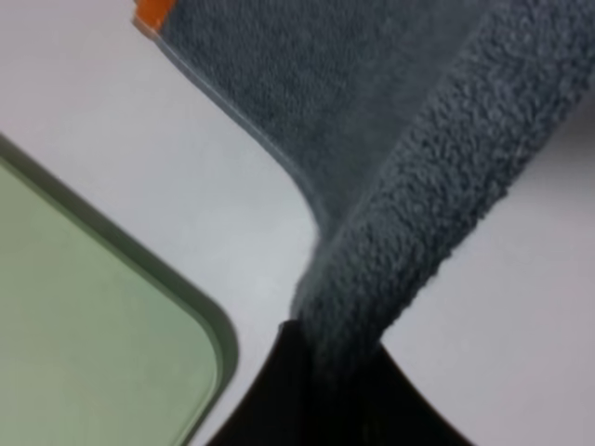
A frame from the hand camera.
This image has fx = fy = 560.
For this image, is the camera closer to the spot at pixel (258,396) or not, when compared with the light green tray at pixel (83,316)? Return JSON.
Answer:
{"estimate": true}
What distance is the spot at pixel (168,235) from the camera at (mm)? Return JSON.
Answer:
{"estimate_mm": 305}
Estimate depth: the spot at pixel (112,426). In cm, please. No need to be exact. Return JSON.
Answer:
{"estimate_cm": 32}
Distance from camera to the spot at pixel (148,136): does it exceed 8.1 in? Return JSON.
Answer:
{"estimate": true}
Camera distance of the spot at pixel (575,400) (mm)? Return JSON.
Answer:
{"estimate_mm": 249}
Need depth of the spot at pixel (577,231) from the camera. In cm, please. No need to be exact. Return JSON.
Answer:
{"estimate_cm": 25}
